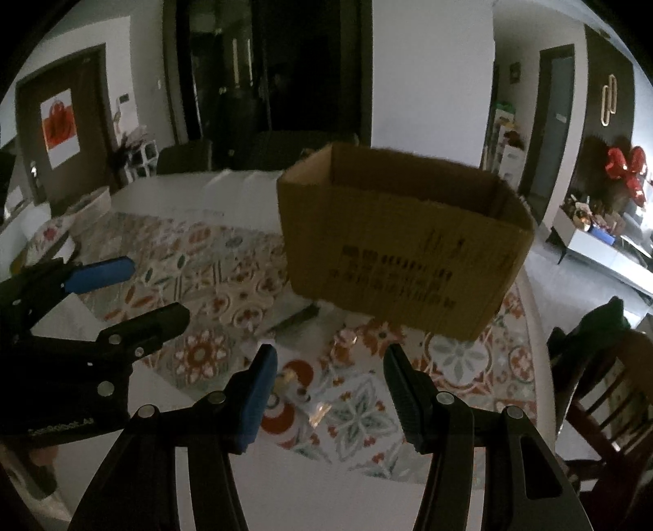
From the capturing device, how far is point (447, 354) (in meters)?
0.246

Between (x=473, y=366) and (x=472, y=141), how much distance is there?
124.2 centimetres

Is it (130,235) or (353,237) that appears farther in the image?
(130,235)

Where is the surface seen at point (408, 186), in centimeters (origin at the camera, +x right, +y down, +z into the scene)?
(10.1, -12.5, 30.2)

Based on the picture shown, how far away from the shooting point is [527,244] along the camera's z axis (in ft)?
0.503

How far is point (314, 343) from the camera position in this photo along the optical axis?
26.4cm

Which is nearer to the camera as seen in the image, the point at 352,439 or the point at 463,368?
the point at 352,439

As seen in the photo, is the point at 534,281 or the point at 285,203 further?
the point at 534,281

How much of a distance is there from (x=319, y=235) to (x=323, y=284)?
6.6cm

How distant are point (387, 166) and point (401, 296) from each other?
171mm

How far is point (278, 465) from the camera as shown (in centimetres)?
17.1

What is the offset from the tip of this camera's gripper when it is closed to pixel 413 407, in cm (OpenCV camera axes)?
(2.8, 0.8, -5.1)

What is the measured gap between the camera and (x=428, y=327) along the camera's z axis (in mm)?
261

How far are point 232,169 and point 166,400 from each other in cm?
190.9

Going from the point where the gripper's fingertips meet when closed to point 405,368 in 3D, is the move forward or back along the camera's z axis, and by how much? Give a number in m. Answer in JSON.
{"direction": "back", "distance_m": 0.030}

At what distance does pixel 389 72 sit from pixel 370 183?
3.546 feet

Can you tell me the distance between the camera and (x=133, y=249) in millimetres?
418

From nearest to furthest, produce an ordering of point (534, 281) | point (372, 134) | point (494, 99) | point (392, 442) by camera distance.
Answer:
1. point (392, 442)
2. point (372, 134)
3. point (534, 281)
4. point (494, 99)

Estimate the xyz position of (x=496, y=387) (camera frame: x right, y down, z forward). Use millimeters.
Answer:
(178, 113, 209)

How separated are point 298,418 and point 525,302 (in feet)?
1.123

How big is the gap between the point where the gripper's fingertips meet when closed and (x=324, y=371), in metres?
0.123

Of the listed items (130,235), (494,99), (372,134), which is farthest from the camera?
(494,99)

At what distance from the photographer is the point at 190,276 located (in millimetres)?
349

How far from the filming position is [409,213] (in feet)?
0.599

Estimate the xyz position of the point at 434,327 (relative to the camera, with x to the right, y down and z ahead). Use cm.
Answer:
(11.5, 5.1, 25.8)

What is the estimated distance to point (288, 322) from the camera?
267mm

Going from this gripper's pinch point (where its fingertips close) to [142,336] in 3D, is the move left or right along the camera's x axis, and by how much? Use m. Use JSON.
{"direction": "left", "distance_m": 0.090}
